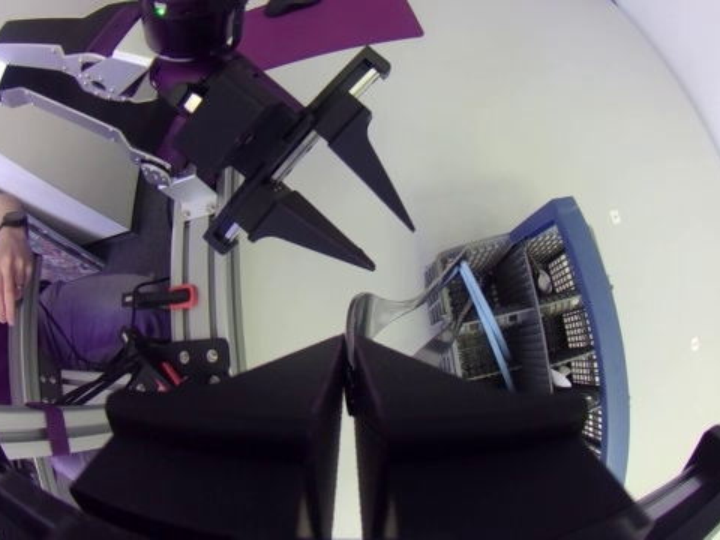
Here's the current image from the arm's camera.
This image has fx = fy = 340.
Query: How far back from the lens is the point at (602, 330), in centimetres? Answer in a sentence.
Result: The camera is separated from the point at (602, 330) by 14 cm.
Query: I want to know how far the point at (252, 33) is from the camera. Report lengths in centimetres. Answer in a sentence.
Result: The point at (252, 33) has a depth from the camera of 54 cm.
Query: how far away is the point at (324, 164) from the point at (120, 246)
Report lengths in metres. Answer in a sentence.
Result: The actual distance between the point at (120, 246) and the point at (324, 164) is close to 1.38 m.
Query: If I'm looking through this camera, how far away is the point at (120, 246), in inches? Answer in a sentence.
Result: The point at (120, 246) is at a depth of 51 in.
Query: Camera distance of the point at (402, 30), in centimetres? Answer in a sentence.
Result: From where the picture was taken, the point at (402, 30) is about 48 cm away.
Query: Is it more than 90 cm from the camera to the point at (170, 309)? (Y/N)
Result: N
